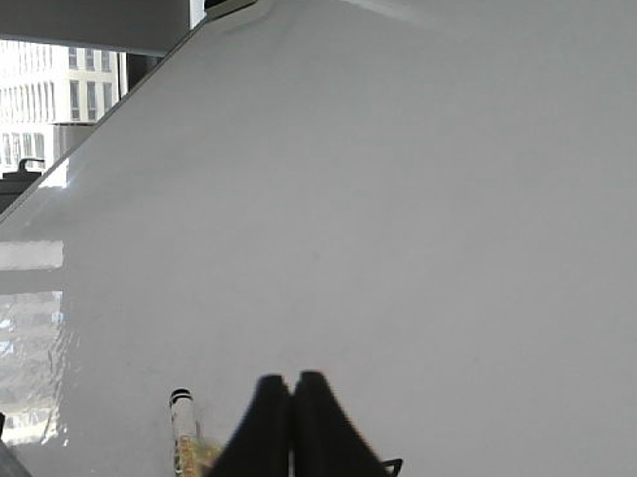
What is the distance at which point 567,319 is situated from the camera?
33.6 cm

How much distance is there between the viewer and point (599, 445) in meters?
0.29

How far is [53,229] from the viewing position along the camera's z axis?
31.75 inches

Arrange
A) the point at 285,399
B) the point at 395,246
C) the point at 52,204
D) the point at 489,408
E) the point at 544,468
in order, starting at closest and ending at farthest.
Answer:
the point at 285,399, the point at 544,468, the point at 489,408, the point at 395,246, the point at 52,204

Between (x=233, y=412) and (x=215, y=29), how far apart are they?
0.82 m

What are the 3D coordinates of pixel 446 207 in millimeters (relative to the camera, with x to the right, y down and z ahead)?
(87, -21, 436)

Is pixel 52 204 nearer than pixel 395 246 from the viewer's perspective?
No

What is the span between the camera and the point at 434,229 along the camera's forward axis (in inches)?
16.81

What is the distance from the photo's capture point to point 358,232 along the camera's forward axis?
466 millimetres

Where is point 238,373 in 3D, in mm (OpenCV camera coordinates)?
(-54, 92, 430)

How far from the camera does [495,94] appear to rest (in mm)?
491

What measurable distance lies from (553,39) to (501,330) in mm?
264

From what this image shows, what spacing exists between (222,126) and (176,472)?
1.481 feet

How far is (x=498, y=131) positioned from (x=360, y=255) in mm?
132

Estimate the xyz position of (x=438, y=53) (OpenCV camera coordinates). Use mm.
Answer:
(108, -166, 581)

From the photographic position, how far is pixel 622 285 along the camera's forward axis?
0.33 metres

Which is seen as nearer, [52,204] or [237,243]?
[237,243]

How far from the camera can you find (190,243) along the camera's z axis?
0.59 m

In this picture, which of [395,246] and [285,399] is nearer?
[285,399]

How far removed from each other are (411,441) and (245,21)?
0.82 m

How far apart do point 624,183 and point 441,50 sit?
0.846 ft

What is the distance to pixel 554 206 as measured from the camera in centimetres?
39.0

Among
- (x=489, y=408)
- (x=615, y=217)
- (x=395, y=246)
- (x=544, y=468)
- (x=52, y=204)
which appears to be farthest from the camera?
(x=52, y=204)
